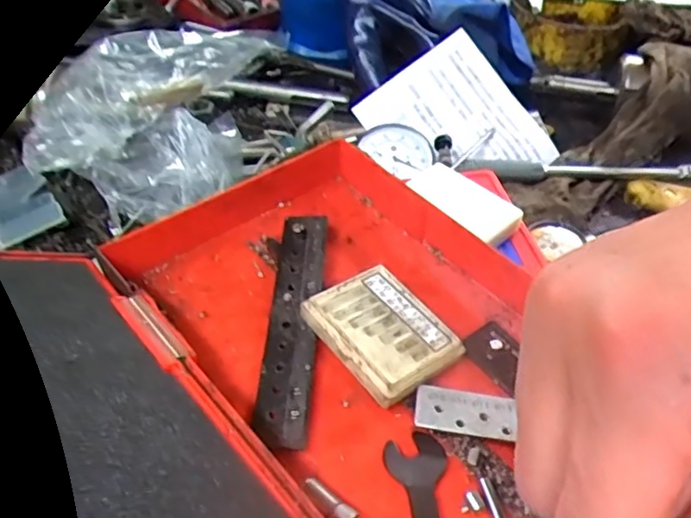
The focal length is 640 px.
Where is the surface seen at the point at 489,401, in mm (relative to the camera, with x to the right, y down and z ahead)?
(52, 51, 231)

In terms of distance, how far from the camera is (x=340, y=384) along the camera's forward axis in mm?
241

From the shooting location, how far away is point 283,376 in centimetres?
23.9

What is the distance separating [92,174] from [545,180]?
1.049ft

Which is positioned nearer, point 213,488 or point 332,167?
point 213,488

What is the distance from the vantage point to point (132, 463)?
0.581ft

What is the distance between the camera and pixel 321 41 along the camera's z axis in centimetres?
56.5

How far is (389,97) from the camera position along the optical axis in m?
0.482

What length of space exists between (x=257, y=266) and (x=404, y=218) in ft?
0.234

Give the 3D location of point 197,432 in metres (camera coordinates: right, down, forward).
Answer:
(-0.046, 0.054, 0.200)

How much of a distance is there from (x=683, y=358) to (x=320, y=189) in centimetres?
21.0

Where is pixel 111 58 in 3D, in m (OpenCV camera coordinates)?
(-0.154, -0.132, 0.427)

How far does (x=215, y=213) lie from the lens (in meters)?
0.289

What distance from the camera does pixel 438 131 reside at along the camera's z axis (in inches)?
19.09

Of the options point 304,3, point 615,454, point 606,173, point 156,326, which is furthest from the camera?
point 304,3

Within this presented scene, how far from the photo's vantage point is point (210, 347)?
0.829 feet

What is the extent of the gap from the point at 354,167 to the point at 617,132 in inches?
10.47

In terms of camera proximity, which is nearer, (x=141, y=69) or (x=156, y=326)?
(x=156, y=326)

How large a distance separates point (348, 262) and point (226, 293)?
0.184 ft

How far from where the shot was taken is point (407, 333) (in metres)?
0.248

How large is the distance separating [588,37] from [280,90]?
0.260 meters

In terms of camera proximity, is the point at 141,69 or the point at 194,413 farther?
the point at 141,69

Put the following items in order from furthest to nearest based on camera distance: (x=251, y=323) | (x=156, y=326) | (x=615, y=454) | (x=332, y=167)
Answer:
(x=332, y=167), (x=251, y=323), (x=156, y=326), (x=615, y=454)
